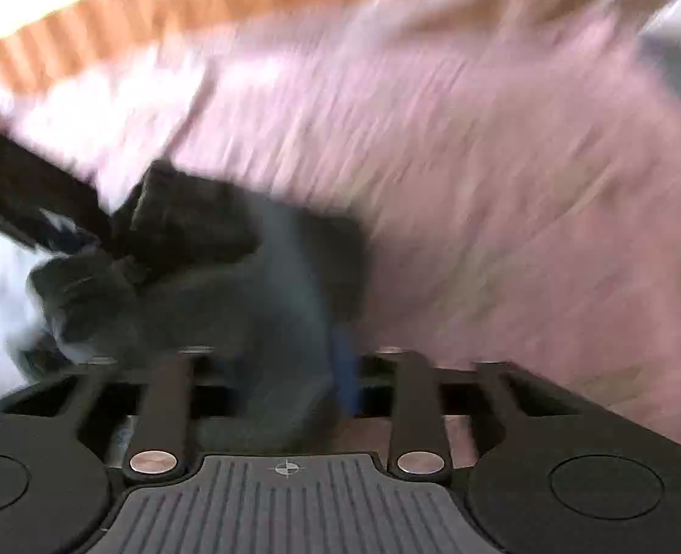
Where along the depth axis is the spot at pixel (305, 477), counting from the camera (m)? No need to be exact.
0.06m
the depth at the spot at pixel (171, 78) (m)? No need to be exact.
0.65m
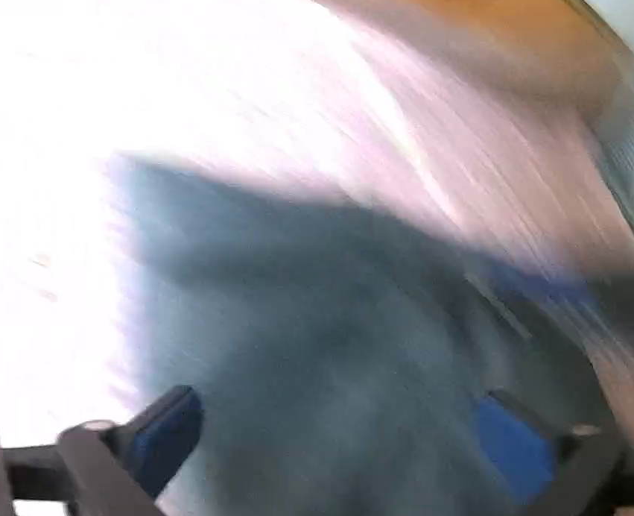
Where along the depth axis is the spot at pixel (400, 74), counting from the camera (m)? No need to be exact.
0.64m
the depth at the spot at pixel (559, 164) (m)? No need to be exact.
0.83m
